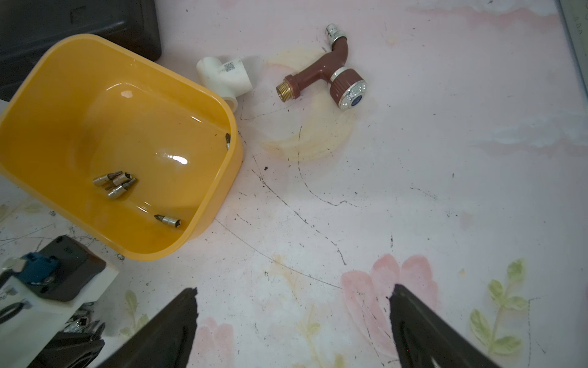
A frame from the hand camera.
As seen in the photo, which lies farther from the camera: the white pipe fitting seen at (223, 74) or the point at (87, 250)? white pipe fitting seen at (223, 74)
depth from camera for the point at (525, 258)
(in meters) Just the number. 0.224
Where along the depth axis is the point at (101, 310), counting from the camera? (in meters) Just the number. 0.241
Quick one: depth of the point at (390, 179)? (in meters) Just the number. 0.247
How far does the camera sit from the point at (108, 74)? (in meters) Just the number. 0.269
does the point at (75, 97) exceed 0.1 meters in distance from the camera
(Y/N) Y.
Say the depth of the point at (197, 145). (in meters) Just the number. 0.266
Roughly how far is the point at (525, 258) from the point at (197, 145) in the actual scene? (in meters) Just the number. 0.397
